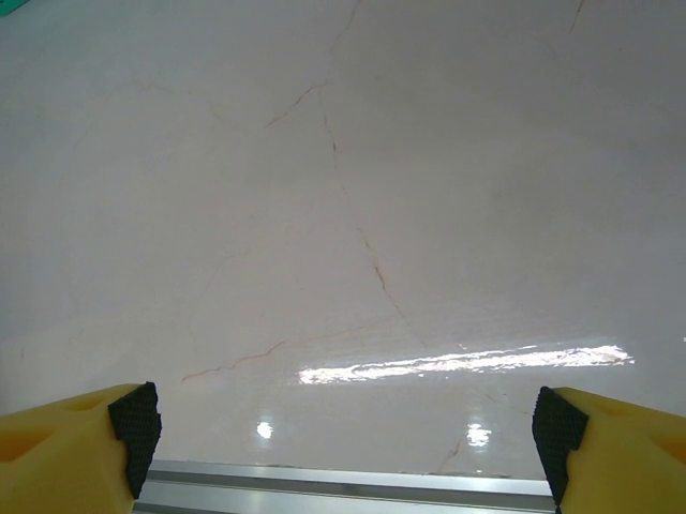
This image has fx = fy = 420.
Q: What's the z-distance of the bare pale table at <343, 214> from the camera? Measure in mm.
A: 237 millimeters
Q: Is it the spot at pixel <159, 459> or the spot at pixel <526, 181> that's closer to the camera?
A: the spot at pixel <526, 181>
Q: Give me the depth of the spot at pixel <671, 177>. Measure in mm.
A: 177 millimeters
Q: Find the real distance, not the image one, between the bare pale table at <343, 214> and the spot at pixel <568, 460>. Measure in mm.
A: 173 millimeters
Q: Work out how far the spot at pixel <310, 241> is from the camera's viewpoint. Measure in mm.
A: 247 millimeters
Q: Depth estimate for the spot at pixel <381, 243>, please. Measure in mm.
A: 231 millimeters
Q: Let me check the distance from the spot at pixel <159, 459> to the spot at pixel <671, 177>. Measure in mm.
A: 373 millimeters
